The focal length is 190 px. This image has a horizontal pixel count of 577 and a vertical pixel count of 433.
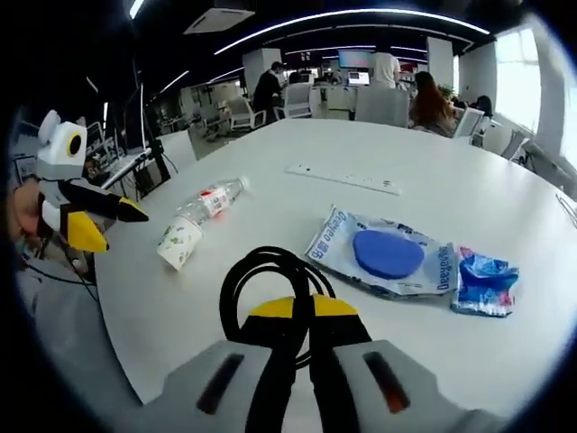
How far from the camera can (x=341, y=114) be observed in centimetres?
432.1

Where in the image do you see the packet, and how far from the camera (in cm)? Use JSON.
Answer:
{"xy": [383, 257], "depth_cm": 24.1}

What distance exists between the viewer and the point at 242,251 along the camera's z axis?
11.83 inches

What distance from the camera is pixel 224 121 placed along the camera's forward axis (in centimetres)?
410.9

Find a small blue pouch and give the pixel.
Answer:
(482, 271)

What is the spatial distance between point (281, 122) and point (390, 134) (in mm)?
639

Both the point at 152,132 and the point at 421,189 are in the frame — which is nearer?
the point at 421,189

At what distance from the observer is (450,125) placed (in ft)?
3.881

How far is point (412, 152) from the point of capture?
1.758 feet

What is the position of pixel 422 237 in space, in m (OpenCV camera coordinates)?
(0.199, 0.045, 0.257)

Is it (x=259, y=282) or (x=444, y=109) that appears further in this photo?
(x=444, y=109)

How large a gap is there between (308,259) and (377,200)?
0.191 meters

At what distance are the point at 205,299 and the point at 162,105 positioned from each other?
5945 mm

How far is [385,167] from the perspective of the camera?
46.3 centimetres

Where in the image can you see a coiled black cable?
(260, 268)

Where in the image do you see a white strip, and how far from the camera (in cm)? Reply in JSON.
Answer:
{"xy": [343, 179], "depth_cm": 43.8}

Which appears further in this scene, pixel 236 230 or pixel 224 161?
pixel 224 161

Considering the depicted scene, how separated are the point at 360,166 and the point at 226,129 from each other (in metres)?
4.481

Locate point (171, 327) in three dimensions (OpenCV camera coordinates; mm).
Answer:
(-183, 171, 188)

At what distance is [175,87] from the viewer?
3726 mm

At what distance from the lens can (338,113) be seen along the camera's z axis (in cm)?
440.8
